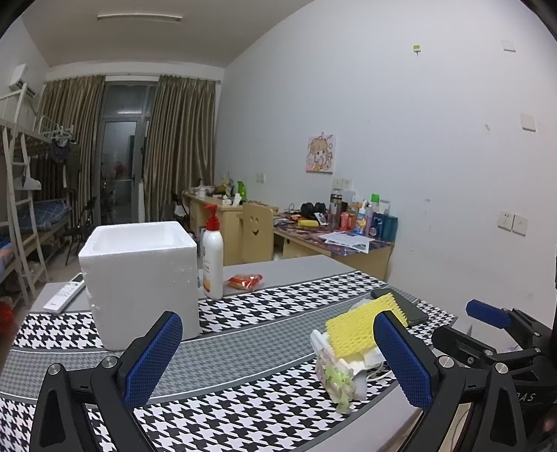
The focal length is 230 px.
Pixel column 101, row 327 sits 23.6 centimeters from the camera.
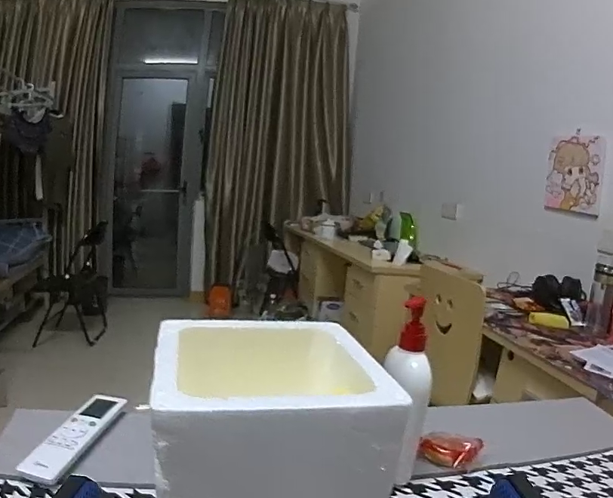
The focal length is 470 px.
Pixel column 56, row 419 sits 49.0 centimeters from the camera.
